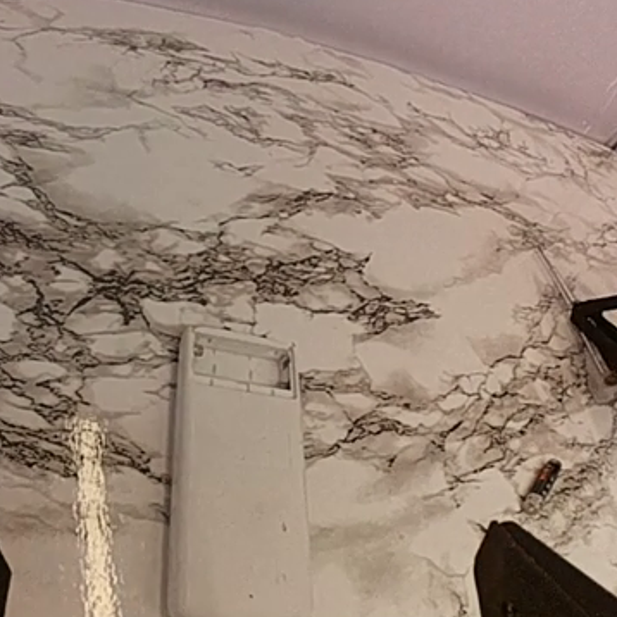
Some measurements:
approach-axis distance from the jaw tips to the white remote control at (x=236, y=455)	11.2 centimetres
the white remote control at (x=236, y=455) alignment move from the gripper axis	0.1 centimetres left and 7.5 centimetres down
